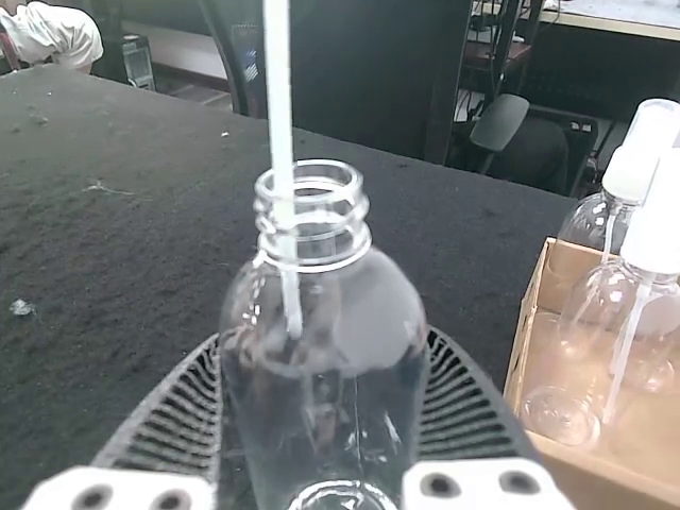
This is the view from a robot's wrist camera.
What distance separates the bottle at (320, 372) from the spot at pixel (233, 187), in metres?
approx. 0.31 metres
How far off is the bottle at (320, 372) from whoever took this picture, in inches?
approx. 4 inches
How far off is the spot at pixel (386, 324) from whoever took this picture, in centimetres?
approx. 10 centimetres
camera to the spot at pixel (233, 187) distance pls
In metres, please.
approx. 0.39 metres
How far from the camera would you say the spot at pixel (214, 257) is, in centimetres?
approx. 32 centimetres
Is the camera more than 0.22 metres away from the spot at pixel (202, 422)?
no
